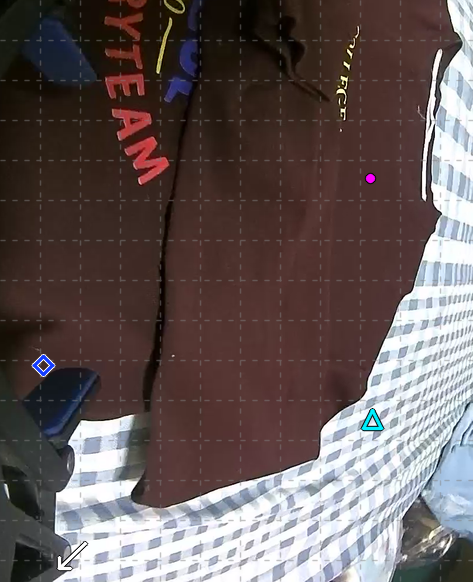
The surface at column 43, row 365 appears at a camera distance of 20.7 cm.
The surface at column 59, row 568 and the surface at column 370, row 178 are 36.1 cm apart.
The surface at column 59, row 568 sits 8.0 cm from the camera.
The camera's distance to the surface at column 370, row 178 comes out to 36.3 cm.
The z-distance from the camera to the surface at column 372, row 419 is 51.9 cm.
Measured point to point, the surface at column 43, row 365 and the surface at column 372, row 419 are 42.8 cm apart.
